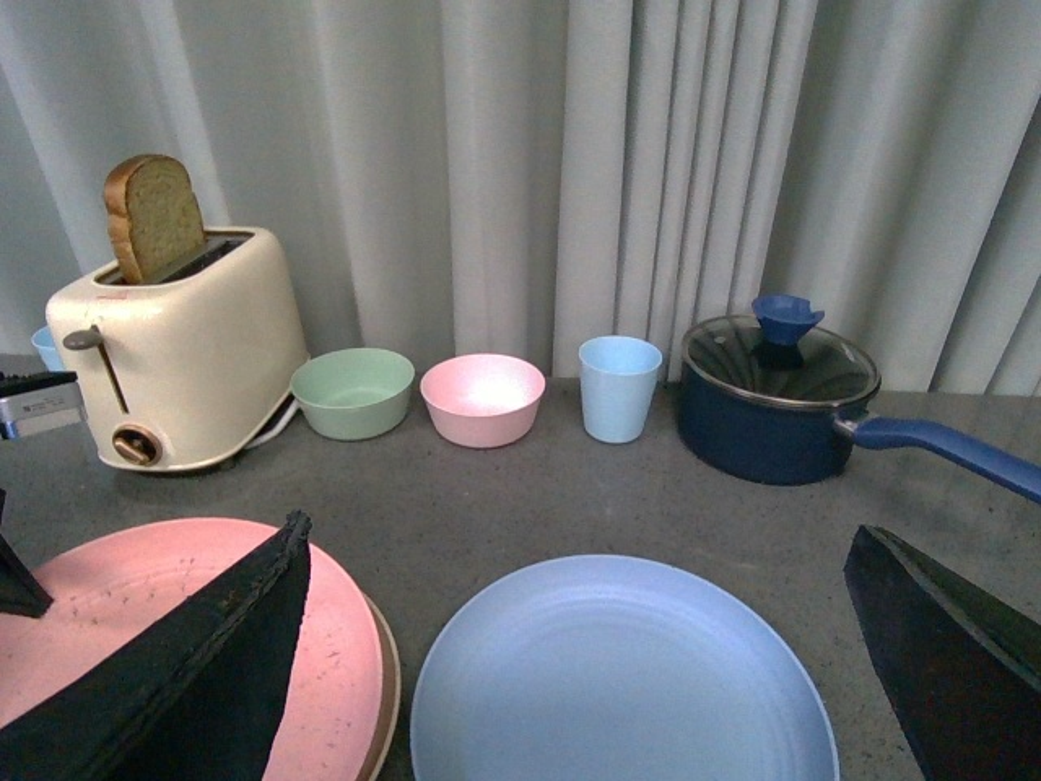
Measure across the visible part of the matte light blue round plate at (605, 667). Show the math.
Actual size ~ 21.3 cm
Opposite edges: (423, 667), (802, 667)
Size in pixels = 802 - 423 = 379 px
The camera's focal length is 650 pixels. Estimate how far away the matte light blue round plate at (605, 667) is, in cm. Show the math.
Depth = focal length * actual size / size in pixels = 650 * 21.3 / 379 = 36.5 cm
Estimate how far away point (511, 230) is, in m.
0.616
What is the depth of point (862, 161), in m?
0.570
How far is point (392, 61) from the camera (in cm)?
55.6
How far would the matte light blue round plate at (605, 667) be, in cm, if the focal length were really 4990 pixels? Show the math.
Depth = focal length * actual size / size in pixels = 4990 * 21.3 / 379 = 280.4 cm
